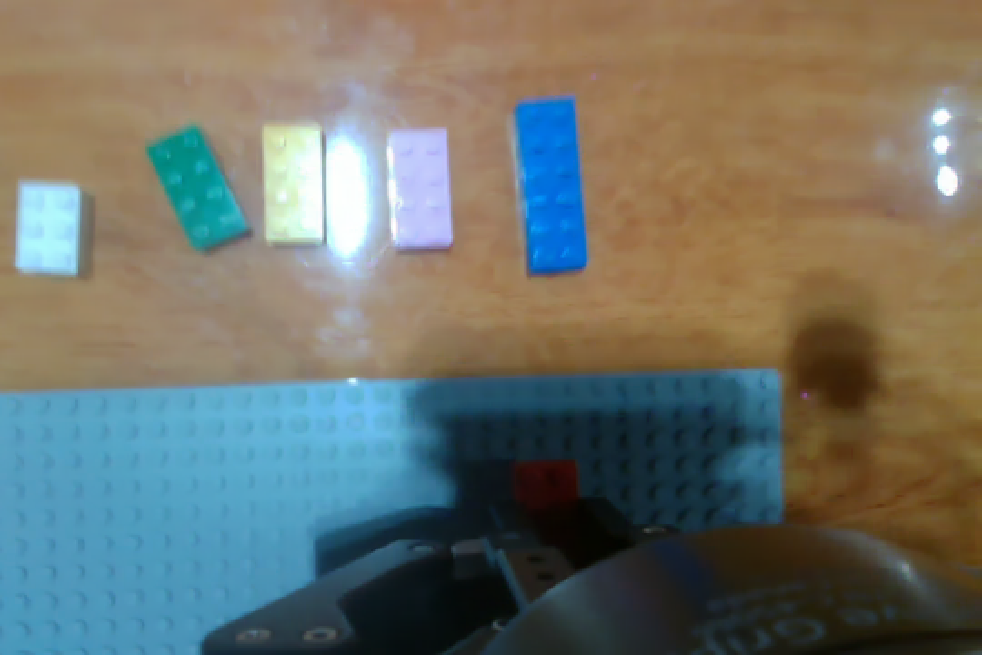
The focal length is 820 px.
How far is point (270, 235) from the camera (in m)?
0.227
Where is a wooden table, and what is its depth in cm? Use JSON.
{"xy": [364, 344], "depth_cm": 23.8}
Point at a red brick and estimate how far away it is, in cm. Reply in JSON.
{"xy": [548, 481], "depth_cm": 19.5}
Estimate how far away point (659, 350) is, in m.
0.241
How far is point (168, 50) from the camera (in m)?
0.235
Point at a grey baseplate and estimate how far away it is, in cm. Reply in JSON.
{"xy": [91, 493], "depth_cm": 23.3}
